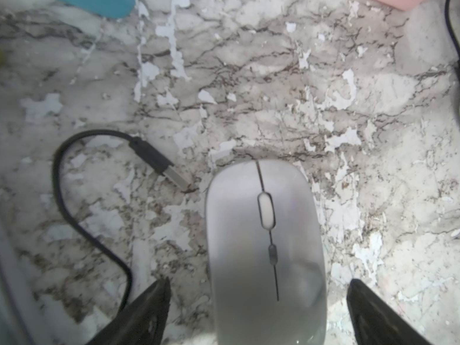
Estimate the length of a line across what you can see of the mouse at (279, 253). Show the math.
Actual span ≈ 5.7 cm
Edges: (208, 259), (322, 250)
Span in pixels = √((322 - 208)² + (259 - 250)²) = 114 px
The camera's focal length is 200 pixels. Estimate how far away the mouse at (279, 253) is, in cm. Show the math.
Depth = focal length × actual span / span in pixels = 200 × 5.7 / 114 = 10.0 cm
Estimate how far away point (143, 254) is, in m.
0.100
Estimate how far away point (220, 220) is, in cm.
8.8
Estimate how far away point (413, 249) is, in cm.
14.1
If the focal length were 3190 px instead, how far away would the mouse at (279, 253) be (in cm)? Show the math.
Depth = focal length × actual span / span in pixels = 3190 × 5.7 / 114 = 159.5 cm
